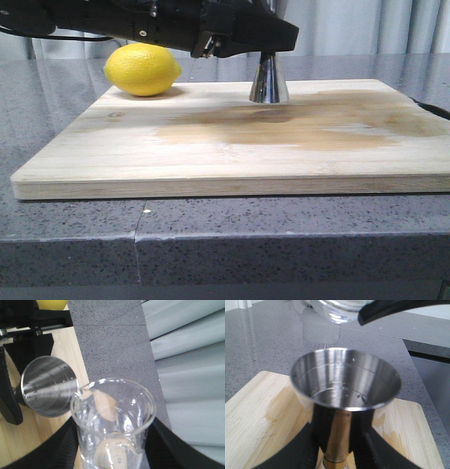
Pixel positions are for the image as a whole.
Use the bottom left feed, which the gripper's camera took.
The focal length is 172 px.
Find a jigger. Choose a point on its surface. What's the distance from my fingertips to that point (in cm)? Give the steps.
Where the fingertips would meet: pixel (114, 427), depth: about 11.7 cm
Jigger: pixel (47, 386), depth: about 15.1 cm
Forward = object depth - fingertip depth = 15.1 - 11.7 = 3.4 cm
Right of the fingertips: about -5.9 cm
Down from the fingertips: about -2.7 cm
Distance = sqrt(forward^2 + right^2 + down^2) = sqrt(3.4^2 + (-5.9)^2 + (-2.7)^2) = 7.3 cm
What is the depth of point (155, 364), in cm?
57.2
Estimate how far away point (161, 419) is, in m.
0.554
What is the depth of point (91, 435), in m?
0.093
